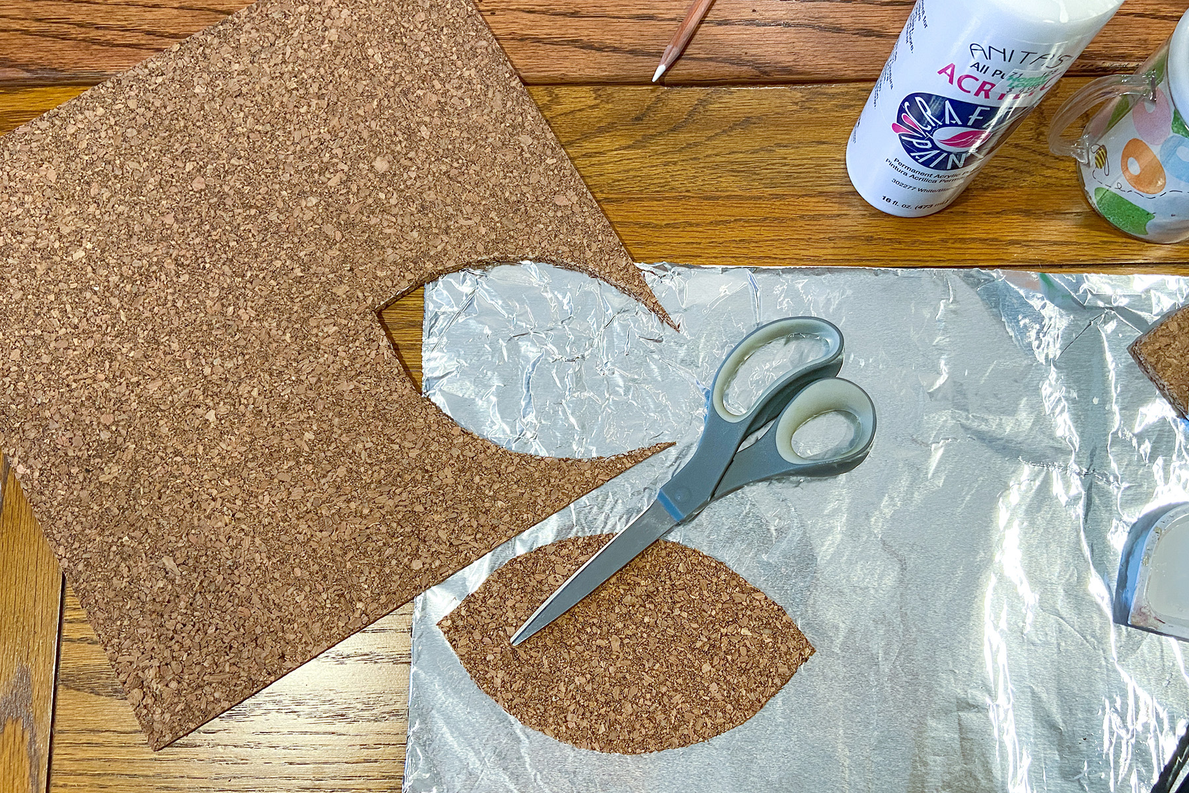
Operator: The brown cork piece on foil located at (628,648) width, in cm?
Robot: Approximately 10.8 cm
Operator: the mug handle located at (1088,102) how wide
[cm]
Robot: Approximately 3.5 cm
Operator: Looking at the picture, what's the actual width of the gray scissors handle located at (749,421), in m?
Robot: Approximately 0.050 m
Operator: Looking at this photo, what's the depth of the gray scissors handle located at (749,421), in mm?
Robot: Approximately 531 mm
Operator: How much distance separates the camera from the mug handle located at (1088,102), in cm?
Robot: Approximately 52.6 cm
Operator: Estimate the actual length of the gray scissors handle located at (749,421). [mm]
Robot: Approximately 123 mm
